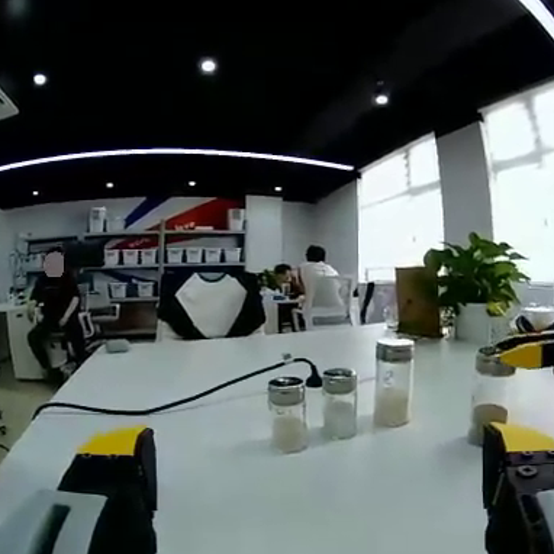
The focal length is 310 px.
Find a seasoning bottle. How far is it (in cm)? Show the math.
Location: (393, 351)
Edges: (376, 382), (413, 384)
Size in pixels = sqrt((413 - 376)^2 + (384 - 382)^2) = 37 px
Physical size ≈ 5.2 cm
Distance = focal length * physical size / size in pixels = 310 * 5.2 / 37 = 43.6 cm
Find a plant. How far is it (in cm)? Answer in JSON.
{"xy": [480, 271], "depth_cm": 88.6}
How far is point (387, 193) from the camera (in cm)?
394.5
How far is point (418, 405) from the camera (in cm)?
46.8
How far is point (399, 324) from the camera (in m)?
1.155
